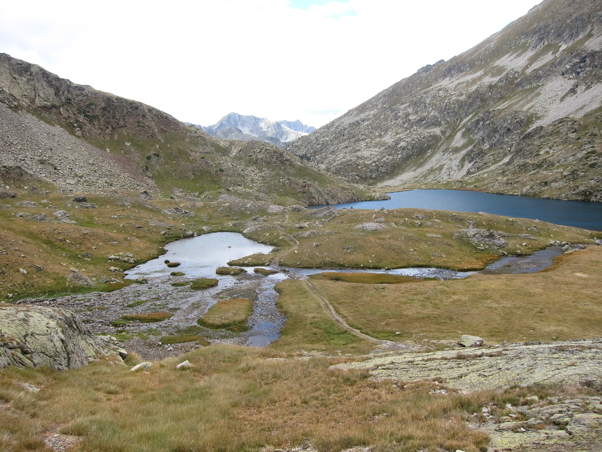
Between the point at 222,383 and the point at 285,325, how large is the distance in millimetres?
25787

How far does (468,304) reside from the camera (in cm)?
4828

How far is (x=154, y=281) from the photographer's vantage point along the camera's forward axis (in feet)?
204

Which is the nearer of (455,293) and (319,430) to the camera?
(319,430)

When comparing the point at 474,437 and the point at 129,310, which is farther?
the point at 129,310

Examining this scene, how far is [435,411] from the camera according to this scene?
13.9 m

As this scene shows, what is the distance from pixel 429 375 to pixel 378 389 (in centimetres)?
396

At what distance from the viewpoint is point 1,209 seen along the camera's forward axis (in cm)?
7706

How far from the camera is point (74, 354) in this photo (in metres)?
21.2

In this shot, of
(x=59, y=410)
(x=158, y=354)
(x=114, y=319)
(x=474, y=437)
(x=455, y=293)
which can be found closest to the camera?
(x=474, y=437)

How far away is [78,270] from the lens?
58.6 m

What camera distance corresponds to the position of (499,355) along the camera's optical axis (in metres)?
21.6

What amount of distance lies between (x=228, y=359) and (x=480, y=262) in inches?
2813

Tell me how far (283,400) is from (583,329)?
41.2 metres

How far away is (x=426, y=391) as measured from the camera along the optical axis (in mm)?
16891

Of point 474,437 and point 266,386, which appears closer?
point 474,437

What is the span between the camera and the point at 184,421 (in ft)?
47.6

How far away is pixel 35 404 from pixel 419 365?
75.6 ft

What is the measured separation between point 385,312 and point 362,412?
33833 mm

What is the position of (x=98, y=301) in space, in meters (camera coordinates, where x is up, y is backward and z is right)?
(-13.21, -51.12, -35.69)

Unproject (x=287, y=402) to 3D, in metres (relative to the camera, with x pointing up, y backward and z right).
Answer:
(-11.26, -18.59, -0.87)

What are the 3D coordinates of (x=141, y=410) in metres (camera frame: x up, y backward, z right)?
(-9.80, -15.45, -8.50)

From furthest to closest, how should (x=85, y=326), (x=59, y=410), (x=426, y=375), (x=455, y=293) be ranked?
(x=455, y=293), (x=85, y=326), (x=426, y=375), (x=59, y=410)
